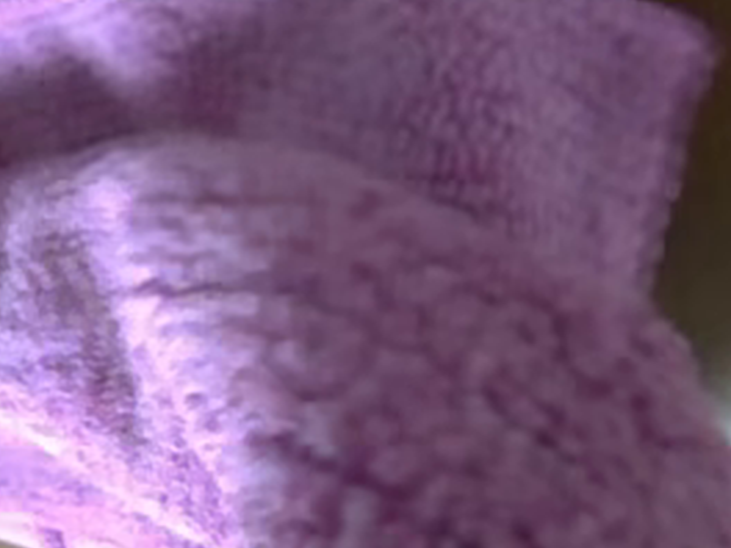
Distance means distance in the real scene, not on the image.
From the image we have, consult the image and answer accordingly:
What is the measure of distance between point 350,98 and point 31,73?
6.0 cm

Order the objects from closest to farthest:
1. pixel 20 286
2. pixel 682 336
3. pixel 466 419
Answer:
1. pixel 466 419
2. pixel 682 336
3. pixel 20 286

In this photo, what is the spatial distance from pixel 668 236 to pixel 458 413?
0.043 m

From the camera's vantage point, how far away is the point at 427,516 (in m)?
0.076

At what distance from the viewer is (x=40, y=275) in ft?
0.487

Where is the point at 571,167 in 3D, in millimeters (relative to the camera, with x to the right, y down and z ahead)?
(24, -12, 105)

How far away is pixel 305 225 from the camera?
0.324ft

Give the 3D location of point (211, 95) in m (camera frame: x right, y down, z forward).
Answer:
(-0.022, -0.025, 0.128)

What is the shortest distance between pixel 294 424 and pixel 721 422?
0.205ft

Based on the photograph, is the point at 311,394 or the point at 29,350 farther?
the point at 29,350

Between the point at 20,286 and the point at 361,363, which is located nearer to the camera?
the point at 361,363

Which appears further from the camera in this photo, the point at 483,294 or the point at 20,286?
the point at 20,286

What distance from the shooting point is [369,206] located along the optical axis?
3.88 inches

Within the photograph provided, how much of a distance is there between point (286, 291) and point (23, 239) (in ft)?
0.247

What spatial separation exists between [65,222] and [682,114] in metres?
0.092

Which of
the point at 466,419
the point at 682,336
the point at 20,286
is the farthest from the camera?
the point at 20,286

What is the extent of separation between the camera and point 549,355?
0.085 m

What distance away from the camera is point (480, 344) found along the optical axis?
3.38 inches

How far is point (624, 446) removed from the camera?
0.081 m

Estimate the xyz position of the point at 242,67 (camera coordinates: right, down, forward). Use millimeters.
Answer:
(-17, -28, 124)

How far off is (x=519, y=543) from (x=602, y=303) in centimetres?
2.6

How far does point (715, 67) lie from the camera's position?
0.318 ft

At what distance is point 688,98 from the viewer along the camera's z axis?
9.9cm
